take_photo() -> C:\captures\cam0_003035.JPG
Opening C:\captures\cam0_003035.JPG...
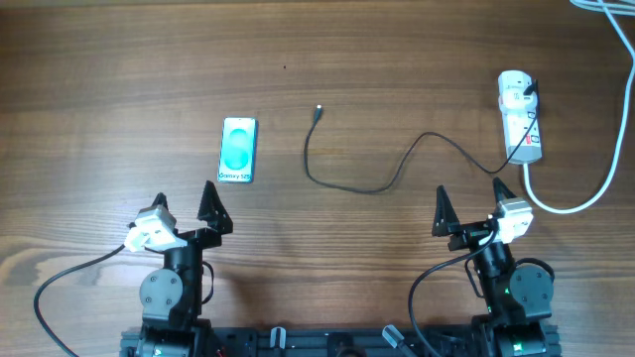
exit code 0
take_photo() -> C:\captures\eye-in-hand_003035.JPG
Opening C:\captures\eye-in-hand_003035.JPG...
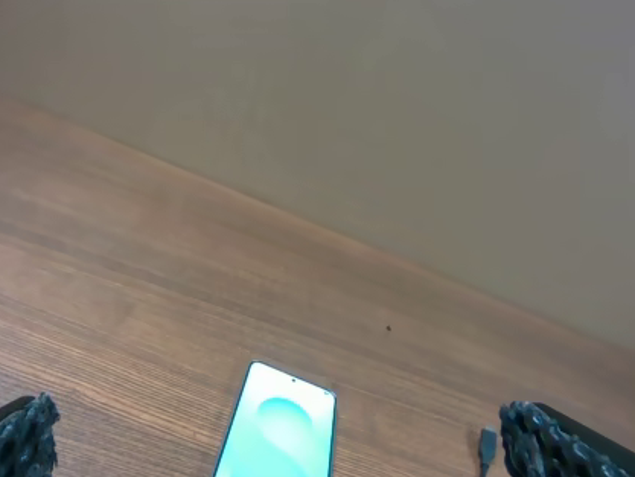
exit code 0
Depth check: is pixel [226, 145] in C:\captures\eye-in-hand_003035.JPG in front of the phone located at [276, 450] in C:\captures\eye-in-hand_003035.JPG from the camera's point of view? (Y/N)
N
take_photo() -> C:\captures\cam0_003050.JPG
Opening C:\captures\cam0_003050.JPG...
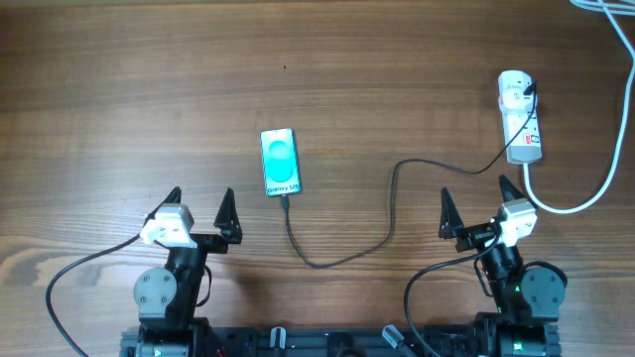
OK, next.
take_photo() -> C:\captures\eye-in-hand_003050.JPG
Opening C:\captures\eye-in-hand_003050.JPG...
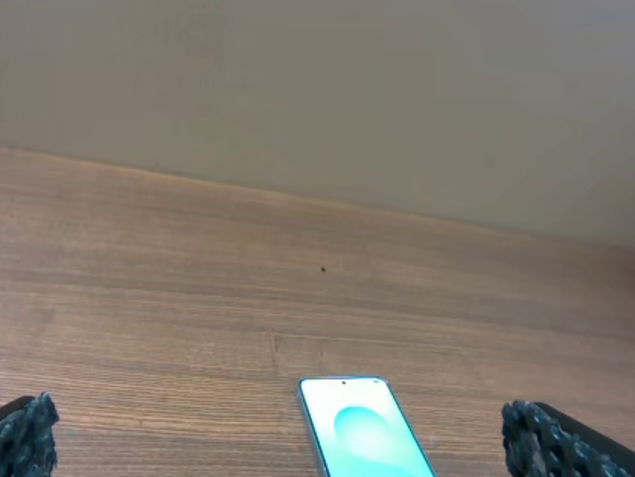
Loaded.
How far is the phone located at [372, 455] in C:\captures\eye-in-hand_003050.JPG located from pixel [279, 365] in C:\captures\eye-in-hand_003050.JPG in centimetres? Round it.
about 9 centimeters
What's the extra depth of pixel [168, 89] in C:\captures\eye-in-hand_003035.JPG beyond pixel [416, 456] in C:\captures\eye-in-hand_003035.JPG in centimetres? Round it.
about 22 centimeters
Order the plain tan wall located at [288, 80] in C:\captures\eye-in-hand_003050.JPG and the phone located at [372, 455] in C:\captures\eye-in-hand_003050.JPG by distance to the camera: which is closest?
the phone
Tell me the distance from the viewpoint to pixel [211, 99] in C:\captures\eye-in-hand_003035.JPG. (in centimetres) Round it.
about 58 centimeters
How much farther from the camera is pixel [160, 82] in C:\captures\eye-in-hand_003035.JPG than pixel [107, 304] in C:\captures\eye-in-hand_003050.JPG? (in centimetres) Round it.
20 centimeters
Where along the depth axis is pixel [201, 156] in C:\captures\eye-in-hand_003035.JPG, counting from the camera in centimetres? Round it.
about 61 centimeters
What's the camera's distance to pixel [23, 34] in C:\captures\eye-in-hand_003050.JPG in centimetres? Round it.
about 50 centimeters
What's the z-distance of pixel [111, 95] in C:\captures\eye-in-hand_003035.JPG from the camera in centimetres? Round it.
about 58 centimeters
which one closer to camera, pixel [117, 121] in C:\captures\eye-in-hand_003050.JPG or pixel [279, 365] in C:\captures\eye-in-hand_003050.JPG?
pixel [279, 365] in C:\captures\eye-in-hand_003050.JPG
